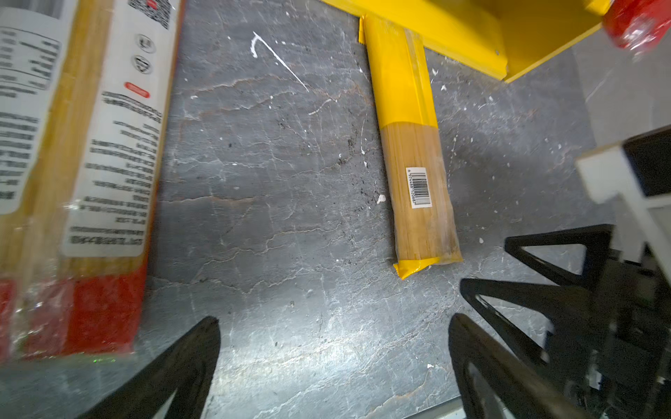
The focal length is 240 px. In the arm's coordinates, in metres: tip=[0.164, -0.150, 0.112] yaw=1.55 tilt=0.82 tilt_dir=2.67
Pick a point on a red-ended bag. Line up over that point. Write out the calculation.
Red-ended bag: at (91, 163)
Spot straight below the gripper: (276, 299)
Error right in the image ≈ -0.114 m
Error up in the image ≈ 0.077 m
Image right, in the arm's axes = (cos(yaw), sin(yaw)) = (cos(1.55), sin(1.55)) = (0.021, 1.000)
Image up, in the arm's axes = (-sin(yaw), cos(yaw)) = (-1.000, 0.021)
Move = error right × image right + error up × image up = -0.114 × (0.021, 1.000) + 0.077 × (-1.000, 0.021) = (-0.079, -0.112) m
New position = tip + move = (0.164, -0.150) + (-0.079, -0.112) = (0.085, -0.262) m
Distance to move = √((-0.079)² + (-0.112)²) = 0.137 m
Lined up before the move (within 0.02 m)? 0.137 ≥ 0.02, so no
